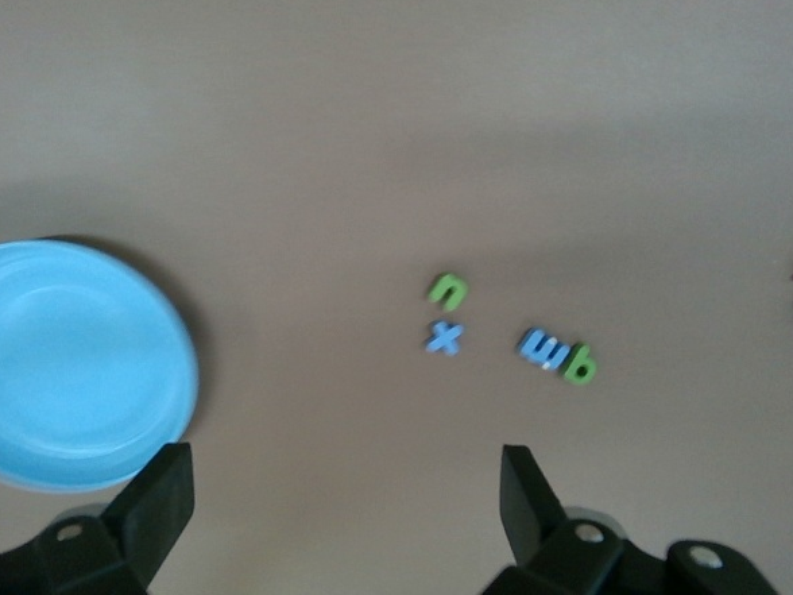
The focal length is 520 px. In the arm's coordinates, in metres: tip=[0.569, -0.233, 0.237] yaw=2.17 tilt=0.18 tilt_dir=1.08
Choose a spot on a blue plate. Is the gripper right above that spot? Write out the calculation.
Blue plate: at (58, 359)
Spot straight below the gripper: (339, 281)
Gap right in the picture: about -0.215 m
Gap up in the picture: about -0.051 m
Picture right, in the arm's axes = (cos(yaw), sin(yaw)) = (cos(2.17), sin(2.17)) = (-0.564, 0.826)
Picture up, in the arm's axes = (-sin(yaw), cos(yaw)) = (-0.826, -0.564)
Move = gap right * picture right + gap up * picture up = -0.215 * (-0.564, 0.826) + (-0.051) * (-0.826, -0.564) = (0.163, -0.149) m
Goal = tip + move = (0.569, -0.233) + (0.163, -0.149) = (0.732, -0.382) m
Length of the move = sqrt(0.163^2 + (-0.149)^2) = 0.221 m
Lined up (within 0.02 m)? 0.221 >= 0.02, so no
